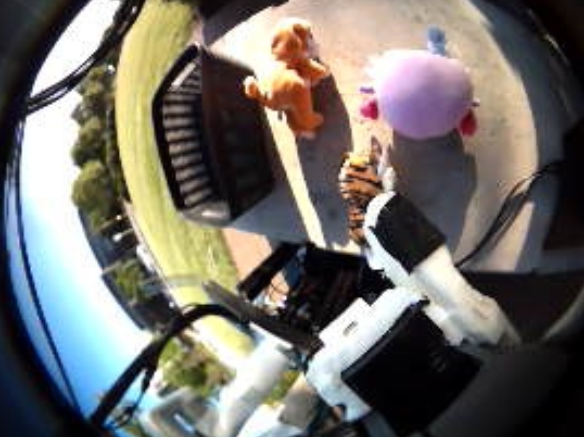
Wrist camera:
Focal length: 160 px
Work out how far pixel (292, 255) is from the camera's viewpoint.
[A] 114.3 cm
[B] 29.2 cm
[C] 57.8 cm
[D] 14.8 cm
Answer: C
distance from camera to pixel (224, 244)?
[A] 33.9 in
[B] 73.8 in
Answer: B
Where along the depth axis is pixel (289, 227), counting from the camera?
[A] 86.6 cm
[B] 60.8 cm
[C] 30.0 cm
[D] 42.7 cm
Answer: D
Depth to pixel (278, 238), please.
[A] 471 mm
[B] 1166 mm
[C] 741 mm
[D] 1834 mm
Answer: A
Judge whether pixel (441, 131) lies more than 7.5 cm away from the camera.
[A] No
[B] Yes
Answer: B
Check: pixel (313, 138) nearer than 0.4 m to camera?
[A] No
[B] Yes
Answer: B
